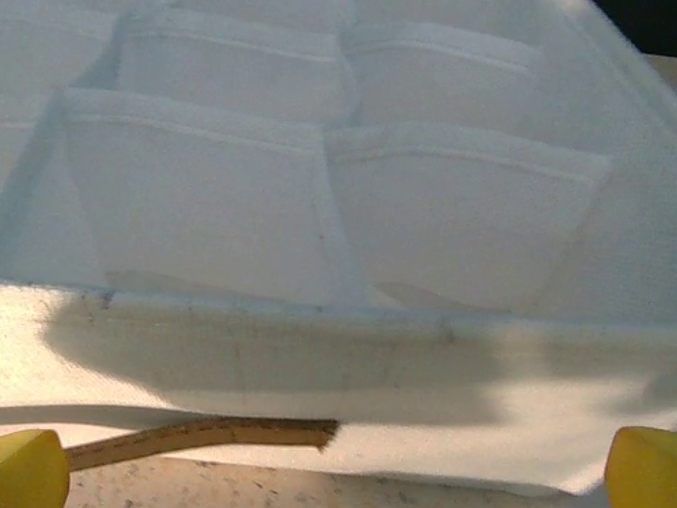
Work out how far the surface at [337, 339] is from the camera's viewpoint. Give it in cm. 9.1 cm.
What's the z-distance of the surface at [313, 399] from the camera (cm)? 11.1 cm.
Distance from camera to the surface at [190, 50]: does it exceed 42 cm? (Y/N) N.
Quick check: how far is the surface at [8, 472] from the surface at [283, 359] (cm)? 4.5 cm.
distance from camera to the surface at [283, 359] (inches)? 3.8 in.
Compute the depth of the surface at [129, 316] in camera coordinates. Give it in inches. 3.4 in.
